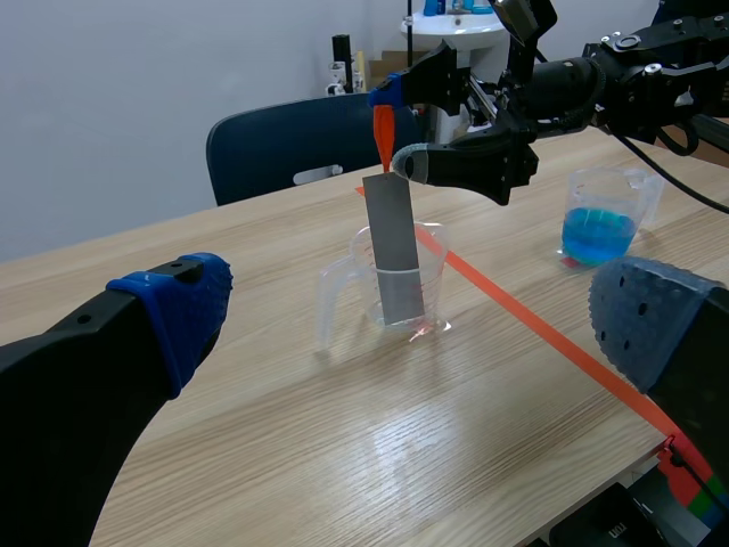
front-most of the grey metal strip near (393,245), the dark blue chair near (286,143) ... grey metal strip
estimated depth of the point at (291,193) (centimetres) ... 72.4
distance from camera to the point at (361,139) (centimetres) ... 92.2
closest to lens, the point at (398,244) or the point at (378,459) ... point at (378,459)
distance camera to the point at (377,339) (centimetres) ... 44.5
Euclidean the point at (398,244)–the dark blue chair near (286,143) (centimetres) ... 51.9
